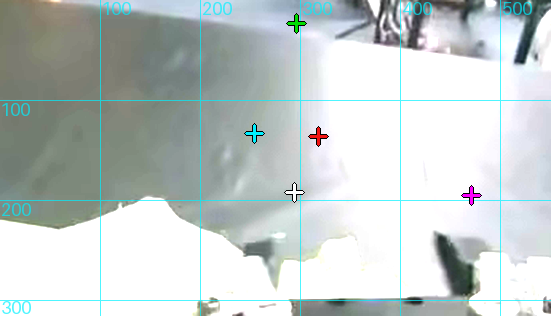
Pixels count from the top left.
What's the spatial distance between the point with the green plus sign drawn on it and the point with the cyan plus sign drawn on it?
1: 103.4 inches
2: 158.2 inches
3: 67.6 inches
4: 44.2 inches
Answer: 1
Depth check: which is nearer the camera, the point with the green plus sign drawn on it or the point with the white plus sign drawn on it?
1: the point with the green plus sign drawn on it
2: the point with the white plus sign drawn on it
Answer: 2
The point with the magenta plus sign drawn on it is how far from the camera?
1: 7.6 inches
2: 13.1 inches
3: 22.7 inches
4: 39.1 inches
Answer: 2
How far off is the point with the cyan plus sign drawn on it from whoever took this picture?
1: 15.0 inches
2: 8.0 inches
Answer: 1
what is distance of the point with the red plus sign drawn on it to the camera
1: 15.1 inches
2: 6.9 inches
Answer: 1
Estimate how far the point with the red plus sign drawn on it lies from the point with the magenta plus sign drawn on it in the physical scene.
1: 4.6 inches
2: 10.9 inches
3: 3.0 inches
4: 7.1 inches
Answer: 1
